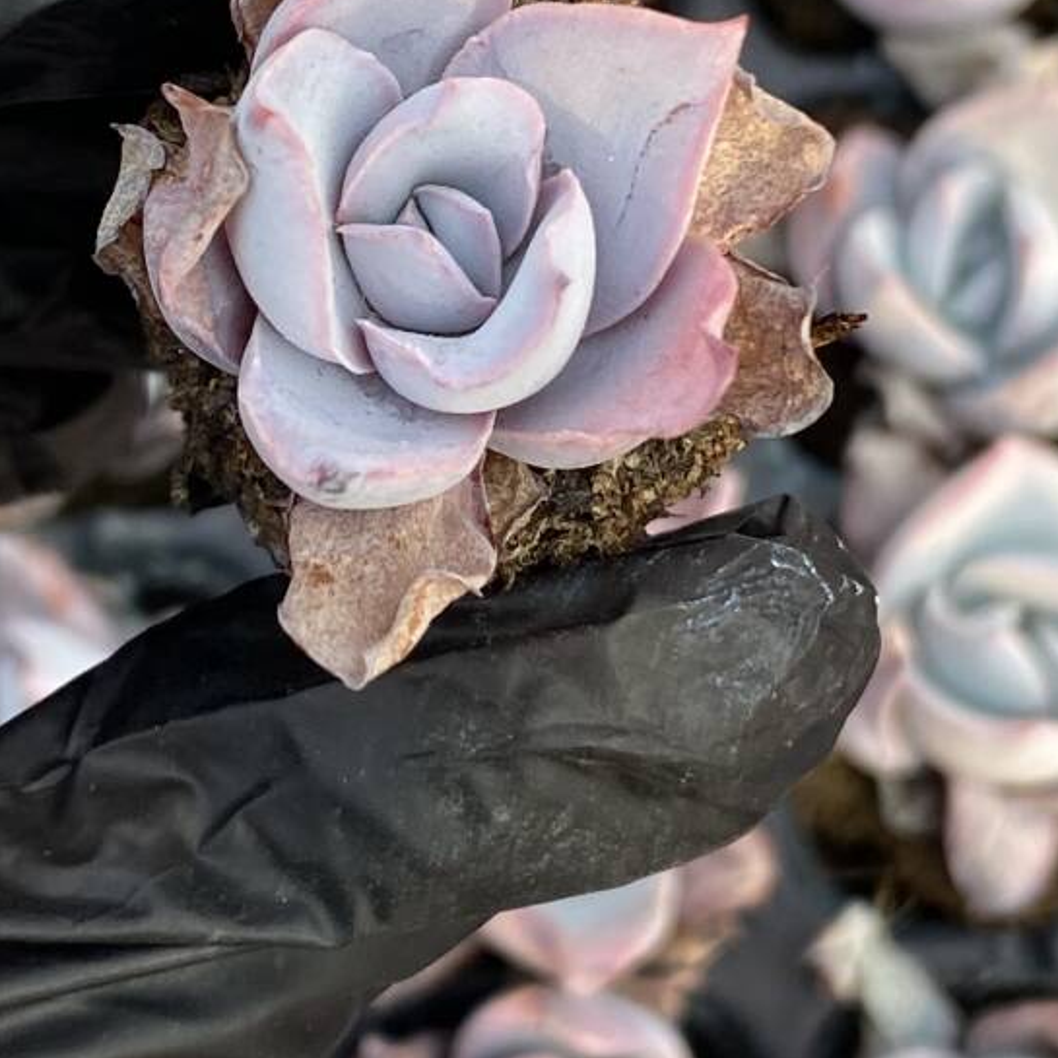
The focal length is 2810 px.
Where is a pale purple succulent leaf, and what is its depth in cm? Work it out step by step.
Pixel: (305, 187)
Edges: (299, 348), (311, 26)
Apparent size = sqrt((311 - 299)^2 + (348 - 26)^2) = 322 px
Real size ≈ 2.1 cm
Distance from the camera = focal length * real size / apparent size = 2810 * 2.1 / 322 = 18.3 cm
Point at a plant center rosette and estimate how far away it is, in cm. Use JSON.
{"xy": [461, 266], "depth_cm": 18.2}
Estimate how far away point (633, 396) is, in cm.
18.1
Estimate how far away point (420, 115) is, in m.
0.180
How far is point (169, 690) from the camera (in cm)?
22.6
